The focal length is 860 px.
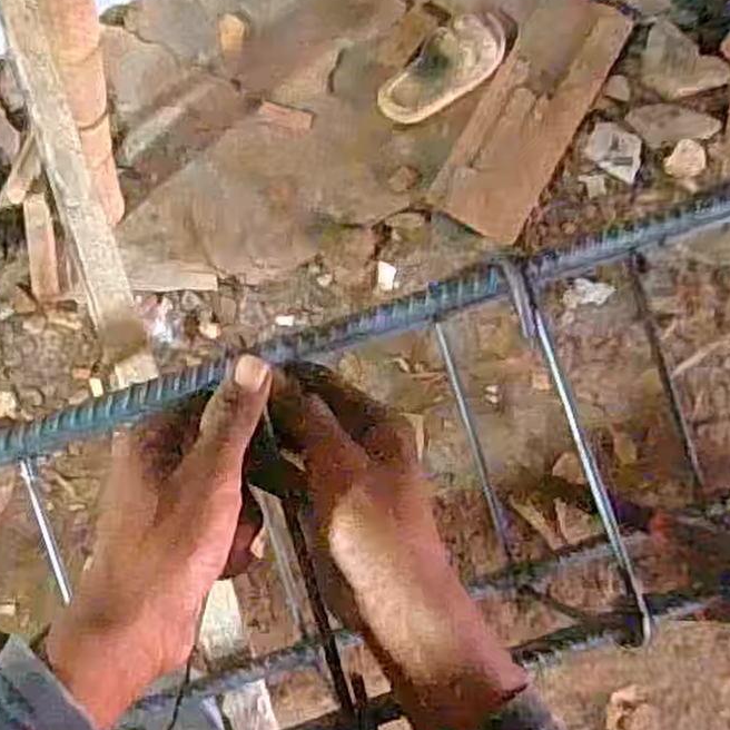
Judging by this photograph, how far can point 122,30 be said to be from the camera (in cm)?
139.1

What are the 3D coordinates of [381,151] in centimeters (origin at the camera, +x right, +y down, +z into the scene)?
(2.1, -35.7, 146.2)

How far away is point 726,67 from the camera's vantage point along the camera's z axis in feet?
5.15

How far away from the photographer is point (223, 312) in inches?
53.89

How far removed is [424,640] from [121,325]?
0.30 metres

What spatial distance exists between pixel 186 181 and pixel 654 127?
2.685 ft

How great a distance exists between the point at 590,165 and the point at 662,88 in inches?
8.55

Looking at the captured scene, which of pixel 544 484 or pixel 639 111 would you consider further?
pixel 639 111

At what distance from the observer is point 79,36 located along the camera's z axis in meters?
0.80

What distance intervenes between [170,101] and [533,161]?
0.62 meters

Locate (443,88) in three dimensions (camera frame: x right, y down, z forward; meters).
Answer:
(0.124, -0.461, 1.467)

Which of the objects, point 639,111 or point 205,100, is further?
point 639,111

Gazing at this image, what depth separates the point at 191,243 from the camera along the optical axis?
1355 millimetres

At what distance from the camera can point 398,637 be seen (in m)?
0.39

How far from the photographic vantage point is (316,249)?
1.41 meters

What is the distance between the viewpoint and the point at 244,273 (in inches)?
54.13

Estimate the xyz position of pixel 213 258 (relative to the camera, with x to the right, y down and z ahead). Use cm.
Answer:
(-24.8, -16.9, 136.2)

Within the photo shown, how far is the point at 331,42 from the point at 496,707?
1305 mm

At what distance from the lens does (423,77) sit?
147.4cm

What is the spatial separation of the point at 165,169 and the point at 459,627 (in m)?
1.11
